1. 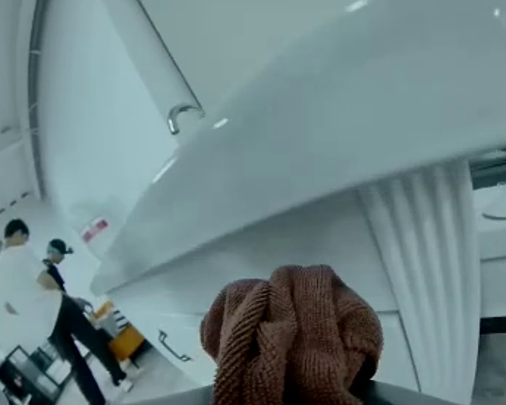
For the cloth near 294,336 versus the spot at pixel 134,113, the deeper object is the spot at pixel 134,113.
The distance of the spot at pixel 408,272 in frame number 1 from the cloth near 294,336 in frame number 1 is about 6.7 cm.
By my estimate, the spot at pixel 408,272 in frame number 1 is 8.8 cm from the camera.
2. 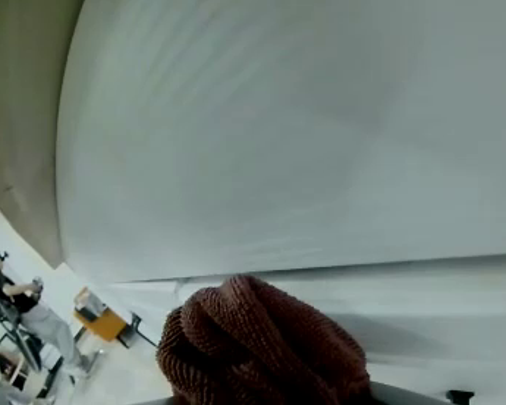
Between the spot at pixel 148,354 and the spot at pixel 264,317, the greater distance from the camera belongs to the spot at pixel 148,354.
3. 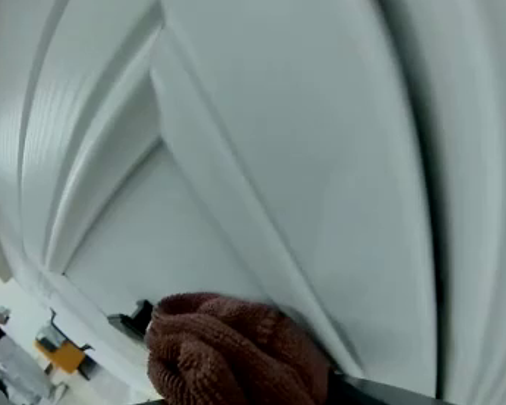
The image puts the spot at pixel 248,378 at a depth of 5.6 cm.
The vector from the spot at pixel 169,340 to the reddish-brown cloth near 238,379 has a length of 3.2 cm.
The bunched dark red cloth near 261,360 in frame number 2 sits 5.9 cm from the camera.
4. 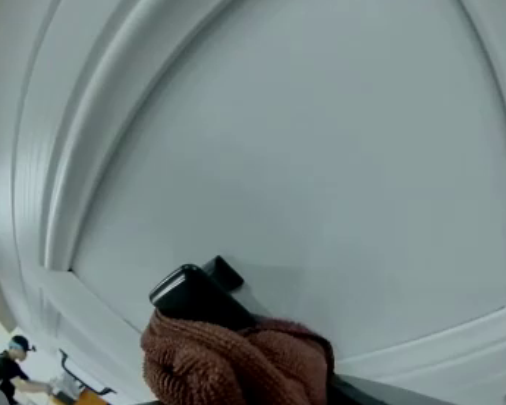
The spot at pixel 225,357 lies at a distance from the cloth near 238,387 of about 1.1 cm.
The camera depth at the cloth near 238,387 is 5.5 cm.
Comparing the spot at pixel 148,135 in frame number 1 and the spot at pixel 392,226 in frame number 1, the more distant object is the spot at pixel 148,135 in frame number 1.
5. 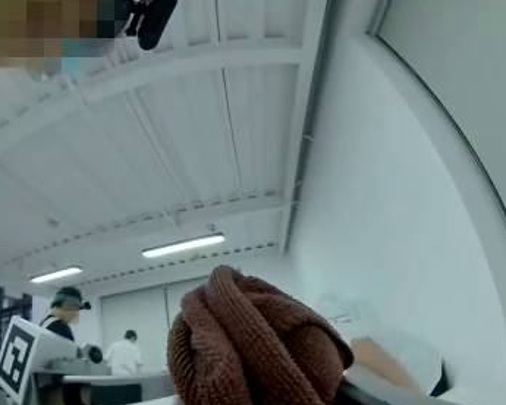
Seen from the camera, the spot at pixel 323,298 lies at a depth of 125.5 cm.
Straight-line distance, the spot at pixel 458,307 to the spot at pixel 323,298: 87.2 cm.
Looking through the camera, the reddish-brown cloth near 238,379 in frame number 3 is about 5.8 cm away.
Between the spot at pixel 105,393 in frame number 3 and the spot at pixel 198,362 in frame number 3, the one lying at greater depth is the spot at pixel 105,393 in frame number 3.
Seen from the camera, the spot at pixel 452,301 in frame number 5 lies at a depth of 49.3 cm.
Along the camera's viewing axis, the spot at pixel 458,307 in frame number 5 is 46.4 cm out.
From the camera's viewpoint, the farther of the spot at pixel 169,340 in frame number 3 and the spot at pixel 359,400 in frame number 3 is the spot at pixel 169,340 in frame number 3.
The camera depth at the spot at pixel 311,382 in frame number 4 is 6.0 cm.
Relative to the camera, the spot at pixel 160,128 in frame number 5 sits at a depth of 195.3 cm.
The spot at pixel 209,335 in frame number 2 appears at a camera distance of 6.7 cm.
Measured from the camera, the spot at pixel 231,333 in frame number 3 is 6.9 cm away.
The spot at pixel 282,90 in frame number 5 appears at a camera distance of 179.6 cm.
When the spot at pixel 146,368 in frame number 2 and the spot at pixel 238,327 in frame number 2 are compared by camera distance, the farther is the spot at pixel 146,368 in frame number 2.
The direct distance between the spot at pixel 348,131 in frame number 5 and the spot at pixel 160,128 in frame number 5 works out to 150.5 cm.
